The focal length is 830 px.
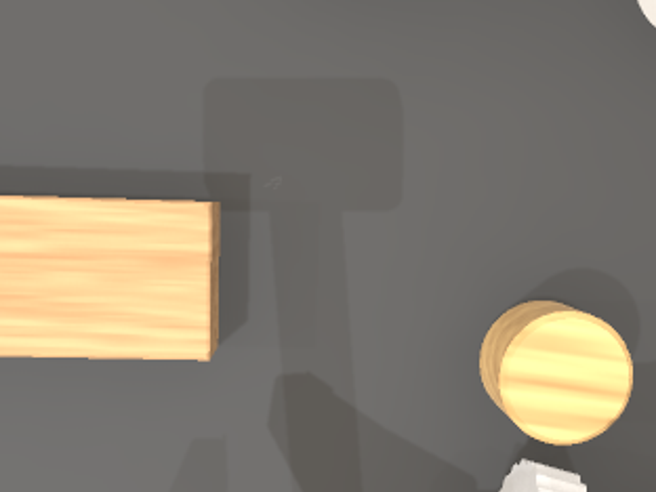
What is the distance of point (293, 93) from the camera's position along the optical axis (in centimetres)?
18.0

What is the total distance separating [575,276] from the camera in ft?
0.601

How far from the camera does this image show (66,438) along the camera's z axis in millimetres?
182

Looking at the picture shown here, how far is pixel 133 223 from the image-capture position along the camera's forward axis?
0.163 m

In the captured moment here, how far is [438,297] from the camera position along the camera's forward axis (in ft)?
0.599

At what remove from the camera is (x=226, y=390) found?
0.182m

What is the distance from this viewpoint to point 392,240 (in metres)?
0.182

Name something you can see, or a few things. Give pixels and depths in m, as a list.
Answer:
- cylinder (556, 371): 0.162 m
- block (32, 276): 0.163 m
